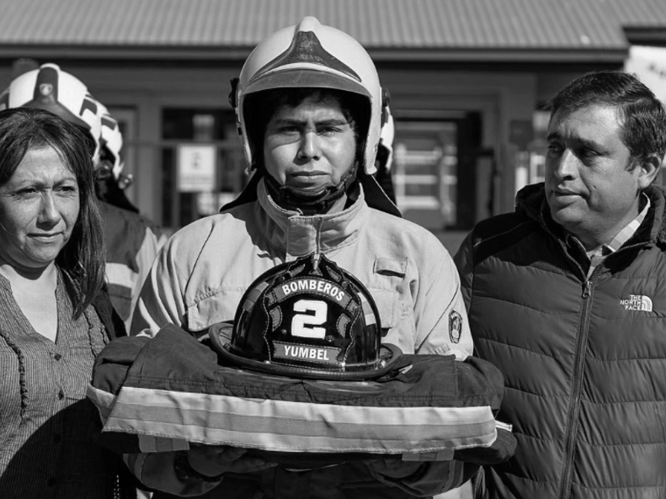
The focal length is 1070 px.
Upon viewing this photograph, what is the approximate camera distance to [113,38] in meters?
13.3

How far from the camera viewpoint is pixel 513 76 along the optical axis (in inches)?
551

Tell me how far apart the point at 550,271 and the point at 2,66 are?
39.0ft

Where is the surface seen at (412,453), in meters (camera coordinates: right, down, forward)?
(0.17, 0.44, 2.32)

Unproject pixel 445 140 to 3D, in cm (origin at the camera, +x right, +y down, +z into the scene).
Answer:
(151, -145, 1429)

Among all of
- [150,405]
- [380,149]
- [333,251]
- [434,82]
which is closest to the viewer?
[150,405]

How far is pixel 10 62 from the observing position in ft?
44.3

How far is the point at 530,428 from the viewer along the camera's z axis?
9.86ft

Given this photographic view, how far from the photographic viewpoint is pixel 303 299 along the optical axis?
2350 mm

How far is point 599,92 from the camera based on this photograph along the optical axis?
3.08 meters

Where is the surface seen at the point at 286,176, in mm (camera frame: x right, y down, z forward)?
(-116, -184, 2683)

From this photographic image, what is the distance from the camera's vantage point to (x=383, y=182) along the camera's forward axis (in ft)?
14.3

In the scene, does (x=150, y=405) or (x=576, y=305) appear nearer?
(x=150, y=405)

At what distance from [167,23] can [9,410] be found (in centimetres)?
1176

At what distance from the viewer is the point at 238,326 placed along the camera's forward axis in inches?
95.3

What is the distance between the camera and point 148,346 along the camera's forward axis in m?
2.37

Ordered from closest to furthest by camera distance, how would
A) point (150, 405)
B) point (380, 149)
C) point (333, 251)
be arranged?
point (150, 405) → point (333, 251) → point (380, 149)

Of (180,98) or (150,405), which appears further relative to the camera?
(180,98)

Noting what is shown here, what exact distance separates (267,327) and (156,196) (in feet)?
30.5

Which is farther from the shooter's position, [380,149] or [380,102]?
[380,149]

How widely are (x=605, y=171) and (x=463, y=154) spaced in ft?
30.9

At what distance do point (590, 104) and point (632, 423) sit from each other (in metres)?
0.91

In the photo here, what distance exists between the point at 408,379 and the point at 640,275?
104 cm
